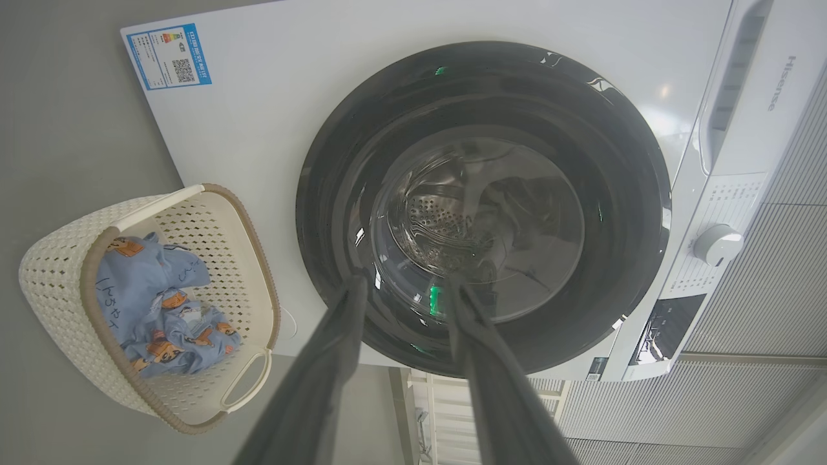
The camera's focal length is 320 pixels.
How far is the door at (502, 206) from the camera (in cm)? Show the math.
Actual size ≈ 46.0 cm
Edges: (295, 218), (670, 198)
Apparent size = √((670 - 295)² + (218 - 198)²) = 376 px
Distance = focal length · actual size / apparent size = 320 · 46.0 / 376 = 39.1 cm
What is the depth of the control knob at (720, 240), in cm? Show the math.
Actual size ≈ 5.3 cm
Edges: (705, 262), (730, 227)
Apparent size = √((730 - 705)² + (262 - 227)²) = 43 px
Distance = focal length · actual size / apparent size = 320 · 5.3 / 43 = 39.4 cm
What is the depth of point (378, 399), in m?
1.679
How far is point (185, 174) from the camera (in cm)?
47.0
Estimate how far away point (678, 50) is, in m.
0.308
